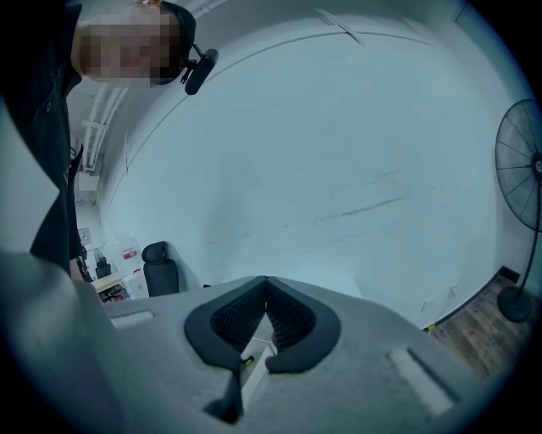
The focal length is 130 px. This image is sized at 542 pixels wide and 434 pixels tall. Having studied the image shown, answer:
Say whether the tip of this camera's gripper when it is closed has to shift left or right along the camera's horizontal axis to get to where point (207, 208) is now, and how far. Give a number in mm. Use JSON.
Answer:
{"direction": "left", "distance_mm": 317}

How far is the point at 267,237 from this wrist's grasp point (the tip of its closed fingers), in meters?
0.47

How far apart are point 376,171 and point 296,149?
32.6 centimetres

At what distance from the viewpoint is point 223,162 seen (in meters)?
0.58

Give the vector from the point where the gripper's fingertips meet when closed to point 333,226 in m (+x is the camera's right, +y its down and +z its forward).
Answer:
(0.269, -0.008, 0.373)

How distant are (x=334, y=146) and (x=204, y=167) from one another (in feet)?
2.05

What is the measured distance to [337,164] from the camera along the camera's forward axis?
1.428 ft

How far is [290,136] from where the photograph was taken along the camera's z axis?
47.0 cm

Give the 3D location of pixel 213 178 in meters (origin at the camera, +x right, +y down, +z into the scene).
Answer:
(-0.277, -0.189, 0.611)

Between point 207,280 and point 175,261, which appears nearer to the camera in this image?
point 207,280

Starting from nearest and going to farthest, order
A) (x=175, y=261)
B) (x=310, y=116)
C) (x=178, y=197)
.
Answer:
(x=310, y=116) → (x=178, y=197) → (x=175, y=261)

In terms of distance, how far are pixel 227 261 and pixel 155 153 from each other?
0.98 meters

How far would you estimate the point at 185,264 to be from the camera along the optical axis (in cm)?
79.2

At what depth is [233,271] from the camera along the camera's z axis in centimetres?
66.7

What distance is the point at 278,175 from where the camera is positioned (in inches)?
20.32

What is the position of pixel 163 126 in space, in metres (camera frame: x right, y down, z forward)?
(-0.778, -0.664, 0.678)

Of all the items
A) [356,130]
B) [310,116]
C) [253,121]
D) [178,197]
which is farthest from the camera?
[178,197]

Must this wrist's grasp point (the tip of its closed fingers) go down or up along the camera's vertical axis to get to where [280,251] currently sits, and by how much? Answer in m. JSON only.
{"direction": "down", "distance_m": 0.110}

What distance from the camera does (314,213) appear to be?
0.50 metres

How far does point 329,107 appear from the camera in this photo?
1.298ft

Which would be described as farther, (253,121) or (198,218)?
(198,218)

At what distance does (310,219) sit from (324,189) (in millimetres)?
134

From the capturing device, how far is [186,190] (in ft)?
2.23

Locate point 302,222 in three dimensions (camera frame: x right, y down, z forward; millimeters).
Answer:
(143, 29, 518)

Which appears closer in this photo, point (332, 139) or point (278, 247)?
point (332, 139)

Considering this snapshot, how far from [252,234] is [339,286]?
1.560ft

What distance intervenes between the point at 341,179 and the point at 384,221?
24.8 cm
